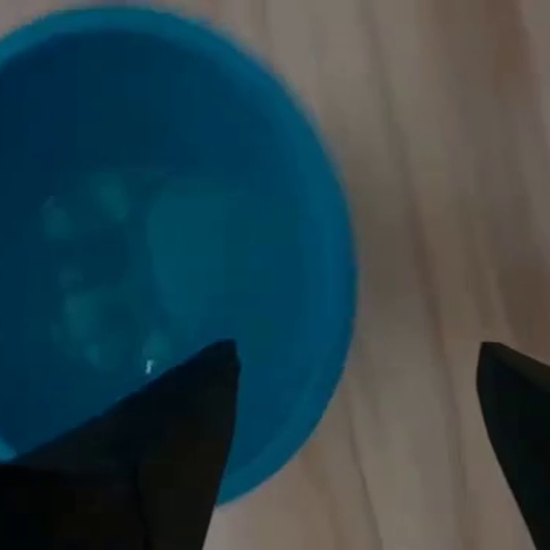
<question>does the gripper's pointing line pass within 0.038 meters of the blue bowl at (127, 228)
[A] Yes [B] No</question>
<answer>[B]</answer>
<question>What's the along-axis gap between the gripper tips and the blue bowl?
[A] 0.096 meters [B] 0.058 meters</question>
<answer>[A]</answer>
